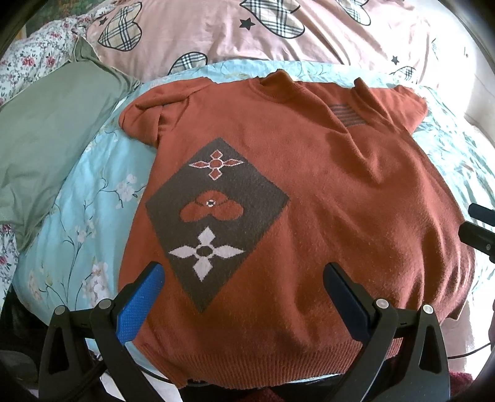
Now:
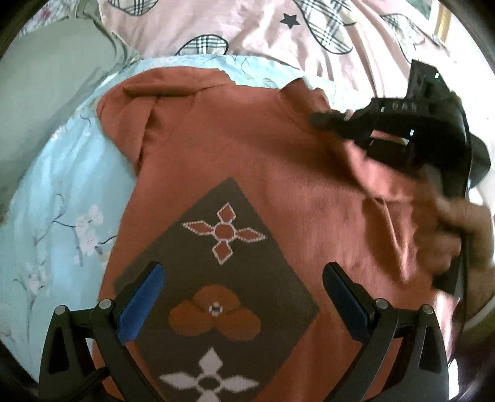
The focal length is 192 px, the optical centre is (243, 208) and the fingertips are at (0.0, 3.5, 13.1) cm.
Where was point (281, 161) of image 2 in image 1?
[255, 122]
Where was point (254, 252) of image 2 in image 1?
[236, 171]
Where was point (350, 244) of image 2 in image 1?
[316, 160]
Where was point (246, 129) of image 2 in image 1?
[228, 109]
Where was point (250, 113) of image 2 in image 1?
[231, 99]
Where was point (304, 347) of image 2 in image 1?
[280, 223]
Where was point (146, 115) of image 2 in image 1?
[157, 117]
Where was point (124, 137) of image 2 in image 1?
[143, 133]
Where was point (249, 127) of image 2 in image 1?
[230, 108]
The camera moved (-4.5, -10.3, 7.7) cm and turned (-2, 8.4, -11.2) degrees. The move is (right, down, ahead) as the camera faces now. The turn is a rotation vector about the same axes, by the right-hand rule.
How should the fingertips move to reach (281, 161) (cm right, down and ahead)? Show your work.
Match in image 1: (255, 122)
Lens distortion: too large to triangulate
Estimated depth: about 23.9 cm
Right of the camera: about 4.9 cm
Down from the camera: about -6.0 cm
From the fingertips = (right, down, depth) - fingertips = (4.9, -6.0, 23.9) - (0.0, 3.5, 13.1) = (4.9, -9.5, 10.8) cm
Between the fingers? no
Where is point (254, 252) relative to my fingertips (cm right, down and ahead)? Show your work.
Match in image 1: (236, 171)
Lens distortion: small
With the camera's turn undone = (236, 171) rotated by (2, -8.4, 11.2) degrees = (216, 160)
Shift in y = 160 - 252 = -92 px
Pixels from centre = 160 - 208 = -48 px
Depth = (focal length * move down - pixels from centre * move ahead) / shift = (192 * (-10.3) - (-48) * 7.7) / (-92) = (-1977.6 - (-369.6)) / (-92) = -1608 / (-92) = 17.5 cm
Right of the camera = (x - centre x) * depth / focal length = (254 - 243) * 17.5 / 192 = 1.0 cm
Down from the camera = (y - centre y) * depth / focal length = (252 - 208) * 17.5 / 192 = 4.0 cm
From the fingertips = (right, down, depth) - fingertips = (1.0, 4.0, 17.5) - (0.0, 3.5, 13.1) = (1.0, 0.5, 4.4) cm
Between the fingers? no
